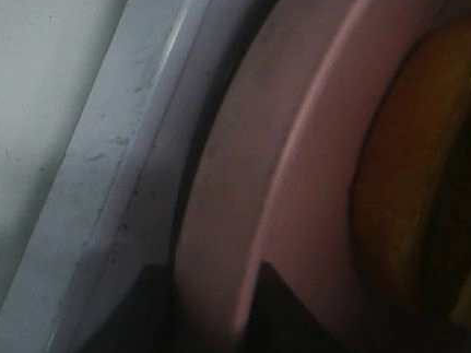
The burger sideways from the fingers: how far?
6.7 centimetres to the right
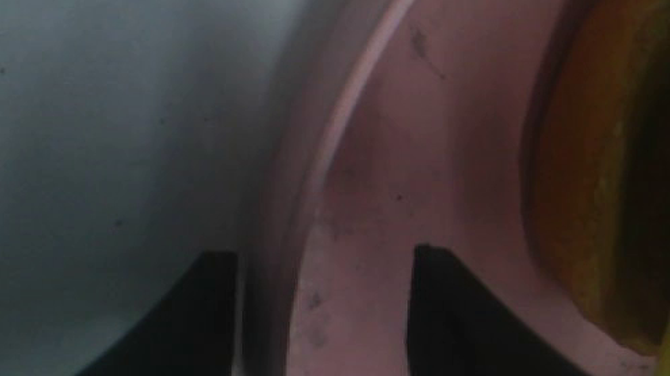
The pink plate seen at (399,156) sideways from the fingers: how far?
1.7 centimetres to the right
